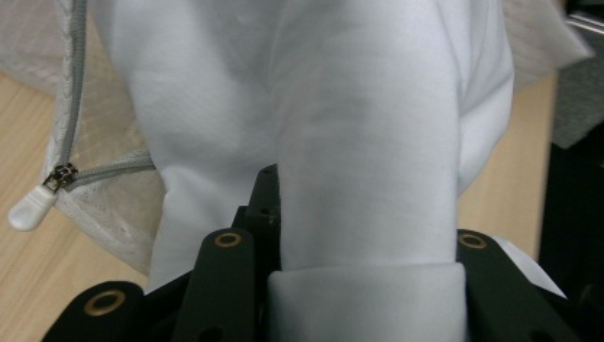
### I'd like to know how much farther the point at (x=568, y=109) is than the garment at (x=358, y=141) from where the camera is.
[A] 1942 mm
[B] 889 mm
[B] 889 mm

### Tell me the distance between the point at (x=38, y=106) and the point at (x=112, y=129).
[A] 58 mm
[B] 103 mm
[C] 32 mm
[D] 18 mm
[A] 58 mm

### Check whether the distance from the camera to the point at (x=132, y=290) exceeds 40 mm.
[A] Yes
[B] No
[A] Yes

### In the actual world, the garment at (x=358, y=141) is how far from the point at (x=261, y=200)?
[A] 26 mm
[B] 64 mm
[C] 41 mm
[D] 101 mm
[C] 41 mm

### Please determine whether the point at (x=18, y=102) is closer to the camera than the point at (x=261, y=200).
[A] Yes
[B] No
[B] No

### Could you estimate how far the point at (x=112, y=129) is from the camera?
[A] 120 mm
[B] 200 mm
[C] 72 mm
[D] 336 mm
[B] 200 mm

